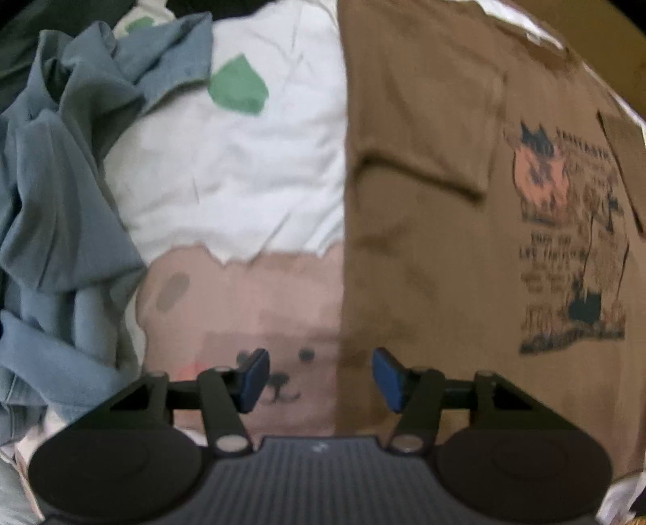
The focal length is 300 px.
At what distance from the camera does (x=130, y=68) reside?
18.6 cm

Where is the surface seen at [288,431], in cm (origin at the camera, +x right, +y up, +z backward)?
(-2.3, -11.3, -20.6)

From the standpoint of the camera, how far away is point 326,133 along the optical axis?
190 millimetres

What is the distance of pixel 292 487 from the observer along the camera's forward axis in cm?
4.5

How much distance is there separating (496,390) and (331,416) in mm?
147

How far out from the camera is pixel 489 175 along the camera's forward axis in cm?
19.2

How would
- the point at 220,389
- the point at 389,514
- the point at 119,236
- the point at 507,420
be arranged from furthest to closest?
the point at 119,236 → the point at 220,389 → the point at 507,420 → the point at 389,514

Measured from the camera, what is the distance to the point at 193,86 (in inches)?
8.01

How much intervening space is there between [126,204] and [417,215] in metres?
0.227

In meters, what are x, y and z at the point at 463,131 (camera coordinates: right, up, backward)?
(0.112, 0.116, -0.192)

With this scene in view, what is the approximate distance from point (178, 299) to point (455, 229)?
0.207 meters

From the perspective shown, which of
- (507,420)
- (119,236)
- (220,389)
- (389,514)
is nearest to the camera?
(389,514)

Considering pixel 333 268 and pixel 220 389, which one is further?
pixel 333 268

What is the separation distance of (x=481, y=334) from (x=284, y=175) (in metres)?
0.177

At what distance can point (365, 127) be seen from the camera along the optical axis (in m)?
0.188

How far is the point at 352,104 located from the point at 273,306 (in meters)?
0.156

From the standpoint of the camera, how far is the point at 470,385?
0.083m

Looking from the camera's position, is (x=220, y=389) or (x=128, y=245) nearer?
(x=220, y=389)

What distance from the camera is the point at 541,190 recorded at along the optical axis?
189 mm

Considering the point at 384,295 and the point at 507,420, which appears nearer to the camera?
the point at 507,420

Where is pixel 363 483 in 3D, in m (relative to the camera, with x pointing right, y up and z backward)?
(0.008, -0.037, -0.046)

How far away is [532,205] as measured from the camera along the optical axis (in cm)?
18.9

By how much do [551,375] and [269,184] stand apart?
0.265 m
